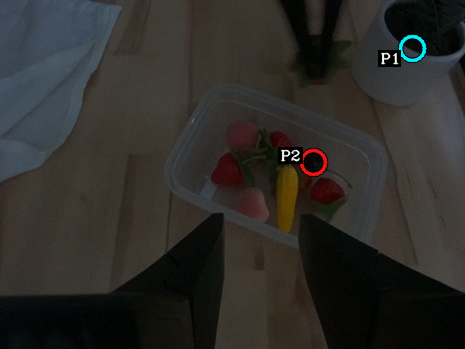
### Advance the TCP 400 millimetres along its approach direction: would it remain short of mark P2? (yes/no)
No

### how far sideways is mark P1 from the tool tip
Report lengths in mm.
right by 173

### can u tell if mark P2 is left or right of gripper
right

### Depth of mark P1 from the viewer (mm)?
334

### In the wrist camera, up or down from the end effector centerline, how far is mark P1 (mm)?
up by 63

